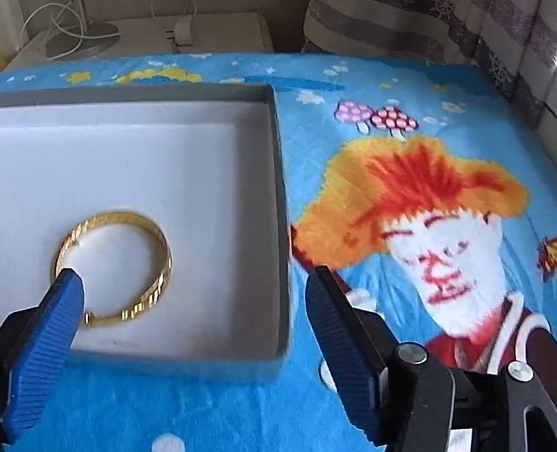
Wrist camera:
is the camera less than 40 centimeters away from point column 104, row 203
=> Yes.
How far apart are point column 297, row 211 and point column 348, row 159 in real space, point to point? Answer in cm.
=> About 5.5 centimeters.
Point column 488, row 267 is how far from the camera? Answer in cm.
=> About 19.8 centimeters.
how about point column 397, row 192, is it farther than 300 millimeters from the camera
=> No.
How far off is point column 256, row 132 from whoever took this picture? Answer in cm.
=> About 23.7 centimeters.
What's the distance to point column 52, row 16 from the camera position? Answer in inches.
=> About 23.7 inches.
